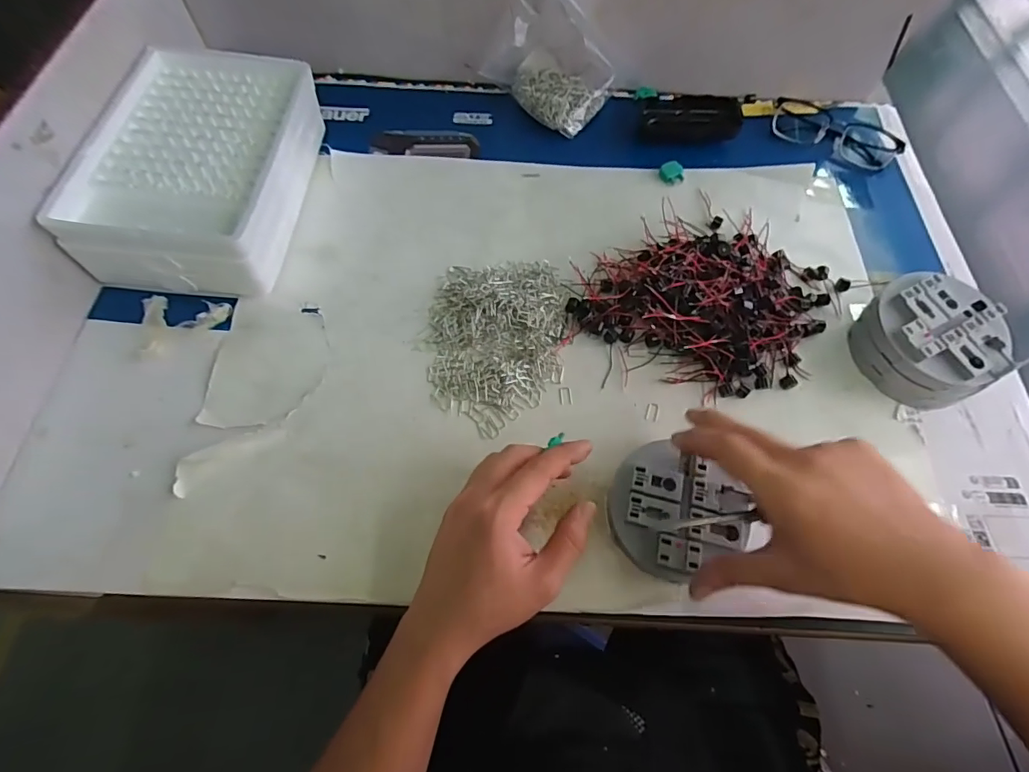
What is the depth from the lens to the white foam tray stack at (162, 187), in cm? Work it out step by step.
Opposite edges: (43, 201), (303, 199)
True span across the view ≈ 25.2 cm
Span in pixels = √((303 - 43)² + (201 - 199)²) = 260 px
Focal length ≈ 490 px
Depth = focal length · true span / span in pixels = 490 · 25.2 / 260 = 47.5 cm
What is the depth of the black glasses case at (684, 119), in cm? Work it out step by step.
Opposite edges: (637, 119), (743, 119)
True span across the view ≈ 12.1 cm
Span in pixels = 743 - 637 = 106 px
Depth = focal length · true span / span in pixels = 490 · 12.1 / 106 = 55.9 cm
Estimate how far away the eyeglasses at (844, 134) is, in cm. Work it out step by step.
Opposite edges: (772, 104), (904, 151)
True span across the view ≈ 15.8 cm
Span in pixels = √((904 - 772)² + (151 - 104)²) = 140 px
Depth = focal length · true span / span in pixels = 490 · 15.8 / 140 = 55.3 cm
